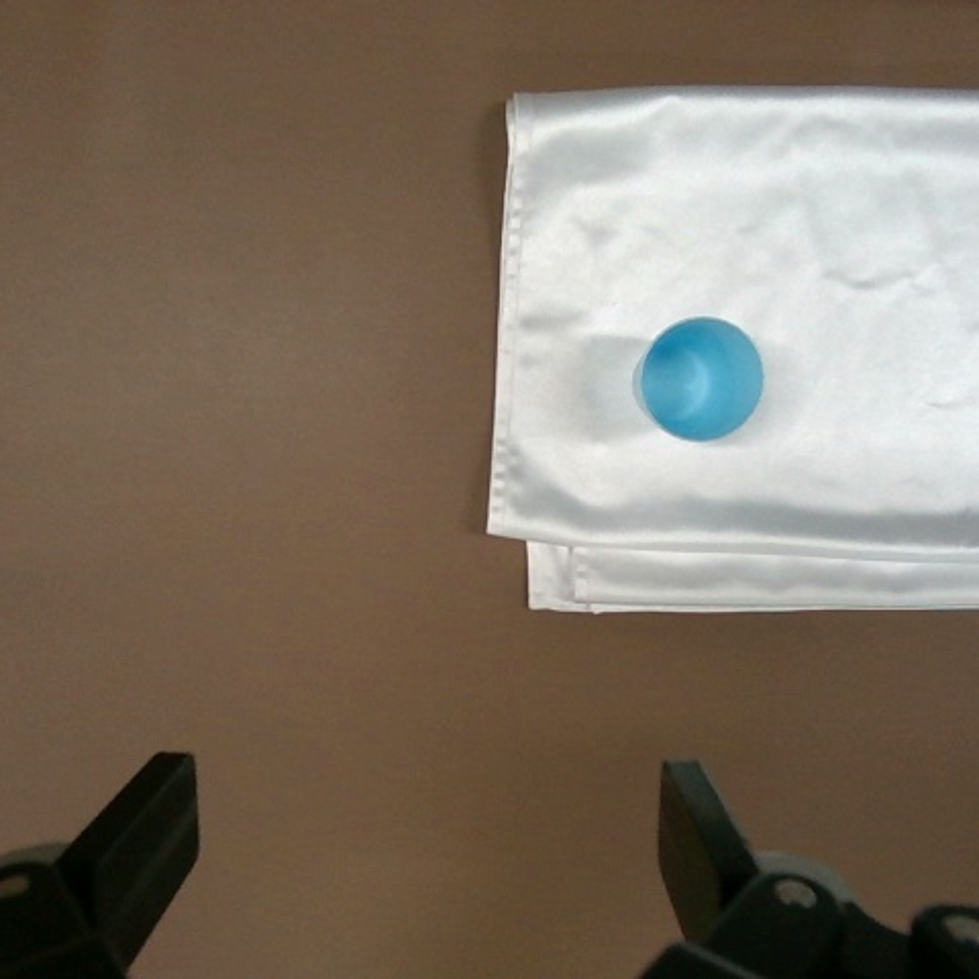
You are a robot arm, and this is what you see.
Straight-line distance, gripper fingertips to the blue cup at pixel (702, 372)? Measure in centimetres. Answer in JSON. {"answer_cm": 36.5}
